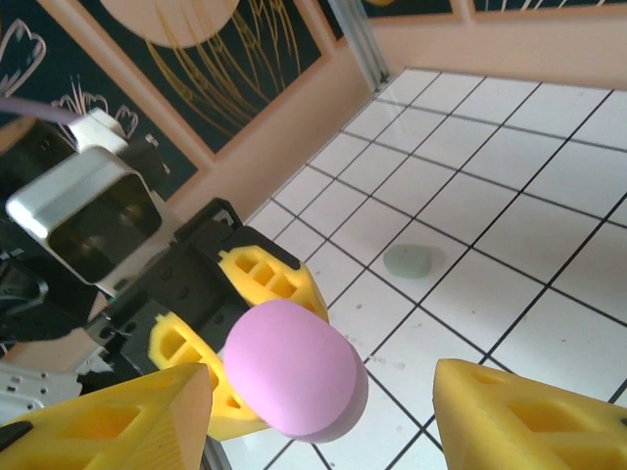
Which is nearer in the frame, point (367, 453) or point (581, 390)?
point (581, 390)

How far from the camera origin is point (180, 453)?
2.95 inches

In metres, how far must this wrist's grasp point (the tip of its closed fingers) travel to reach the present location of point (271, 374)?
0.047

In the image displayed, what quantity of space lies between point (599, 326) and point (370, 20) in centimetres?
69.6

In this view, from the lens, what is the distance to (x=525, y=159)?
1.714 feet

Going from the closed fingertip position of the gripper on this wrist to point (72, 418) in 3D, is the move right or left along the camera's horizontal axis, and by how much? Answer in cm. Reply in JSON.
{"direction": "left", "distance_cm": 4.4}

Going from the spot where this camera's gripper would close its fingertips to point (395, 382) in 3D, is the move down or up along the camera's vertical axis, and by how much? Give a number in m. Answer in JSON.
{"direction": "down", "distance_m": 0.125}

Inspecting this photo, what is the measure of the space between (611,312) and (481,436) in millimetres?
394

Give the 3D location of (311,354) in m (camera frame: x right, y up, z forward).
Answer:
(-0.001, -0.041, 0.136)

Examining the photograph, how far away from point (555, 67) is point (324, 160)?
15.79 inches

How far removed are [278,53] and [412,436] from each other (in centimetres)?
69.4

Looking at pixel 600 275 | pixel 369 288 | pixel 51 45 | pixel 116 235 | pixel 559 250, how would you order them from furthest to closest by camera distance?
pixel 51 45
pixel 369 288
pixel 559 250
pixel 600 275
pixel 116 235

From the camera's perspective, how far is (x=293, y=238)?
0.667 meters

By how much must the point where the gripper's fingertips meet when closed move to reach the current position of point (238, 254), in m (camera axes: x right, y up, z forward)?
(-0.038, 0.027, 0.093)

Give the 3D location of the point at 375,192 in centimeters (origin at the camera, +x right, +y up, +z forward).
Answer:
(10.2, 7.6, 63.3)

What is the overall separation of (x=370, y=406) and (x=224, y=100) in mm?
593

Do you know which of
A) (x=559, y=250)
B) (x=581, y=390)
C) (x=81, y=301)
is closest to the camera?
(x=81, y=301)

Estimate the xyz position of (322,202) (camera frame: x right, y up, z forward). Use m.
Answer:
(0.017, 0.065, 0.686)

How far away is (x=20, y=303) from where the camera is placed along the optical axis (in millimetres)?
241

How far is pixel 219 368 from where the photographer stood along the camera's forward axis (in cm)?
15.5

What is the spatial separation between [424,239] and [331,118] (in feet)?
1.481

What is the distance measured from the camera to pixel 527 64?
59.4cm

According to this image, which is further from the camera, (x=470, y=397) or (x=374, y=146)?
(x=374, y=146)

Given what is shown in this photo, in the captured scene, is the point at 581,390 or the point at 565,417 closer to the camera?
the point at 565,417

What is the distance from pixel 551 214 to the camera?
0.455m

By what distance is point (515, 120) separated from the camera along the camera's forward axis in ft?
1.880

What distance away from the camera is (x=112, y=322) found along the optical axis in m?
0.177
